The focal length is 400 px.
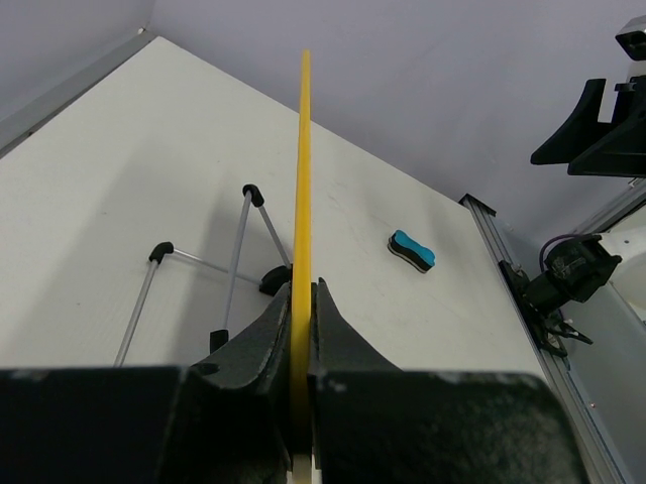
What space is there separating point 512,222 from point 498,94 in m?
0.337

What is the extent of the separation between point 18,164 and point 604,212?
3.537 feet

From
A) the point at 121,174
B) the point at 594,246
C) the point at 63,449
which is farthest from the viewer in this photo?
the point at 594,246

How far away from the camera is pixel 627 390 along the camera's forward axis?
688mm

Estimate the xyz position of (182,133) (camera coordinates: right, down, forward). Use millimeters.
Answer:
(-177, -144, 503)

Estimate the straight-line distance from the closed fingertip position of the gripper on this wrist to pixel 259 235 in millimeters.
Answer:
309

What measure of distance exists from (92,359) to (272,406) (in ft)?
0.853

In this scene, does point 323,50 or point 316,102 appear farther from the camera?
point 316,102

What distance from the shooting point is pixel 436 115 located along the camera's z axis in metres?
0.797

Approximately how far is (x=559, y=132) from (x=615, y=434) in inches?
17.28

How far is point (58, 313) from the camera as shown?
0.909 feet

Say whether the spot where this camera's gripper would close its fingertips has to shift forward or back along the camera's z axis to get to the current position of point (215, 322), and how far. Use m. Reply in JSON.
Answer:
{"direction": "forward", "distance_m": 0.192}

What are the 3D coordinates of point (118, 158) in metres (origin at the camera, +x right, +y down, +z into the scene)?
(-0.212, -0.092, 0.413)

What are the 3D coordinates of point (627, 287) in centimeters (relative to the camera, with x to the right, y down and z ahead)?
(98.8, 13.4, 126.4)

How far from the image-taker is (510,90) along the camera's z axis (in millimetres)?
763

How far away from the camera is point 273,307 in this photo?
11.7cm

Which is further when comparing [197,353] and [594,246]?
[594,246]

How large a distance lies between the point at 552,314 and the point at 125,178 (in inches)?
27.87

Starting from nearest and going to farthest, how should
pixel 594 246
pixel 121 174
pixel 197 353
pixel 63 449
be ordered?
pixel 63 449 → pixel 197 353 → pixel 121 174 → pixel 594 246

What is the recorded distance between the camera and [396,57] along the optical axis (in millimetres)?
727

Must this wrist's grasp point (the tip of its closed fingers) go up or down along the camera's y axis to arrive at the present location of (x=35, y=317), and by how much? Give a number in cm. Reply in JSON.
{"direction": "down", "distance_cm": 3.1}

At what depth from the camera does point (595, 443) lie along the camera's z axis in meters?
0.523

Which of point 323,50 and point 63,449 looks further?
point 323,50

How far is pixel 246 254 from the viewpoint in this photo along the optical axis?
16.49 inches

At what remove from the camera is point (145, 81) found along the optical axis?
0.542 m

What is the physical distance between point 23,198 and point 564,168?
0.965 metres

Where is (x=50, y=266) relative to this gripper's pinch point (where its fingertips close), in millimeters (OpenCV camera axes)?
(-199, -2, 147)
